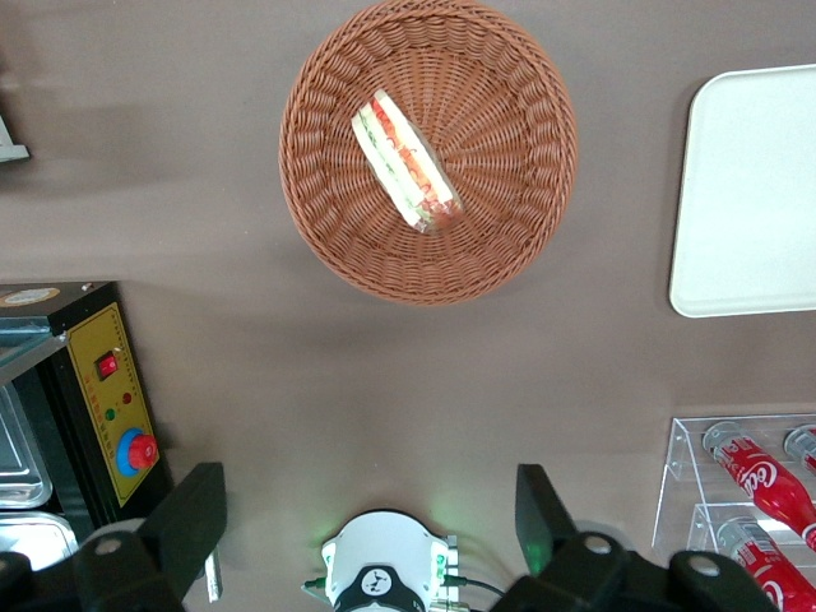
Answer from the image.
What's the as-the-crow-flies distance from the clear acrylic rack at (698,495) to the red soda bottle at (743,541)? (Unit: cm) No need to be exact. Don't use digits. Eleven centimetres
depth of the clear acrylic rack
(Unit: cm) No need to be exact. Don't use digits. Sixty-nine centimetres
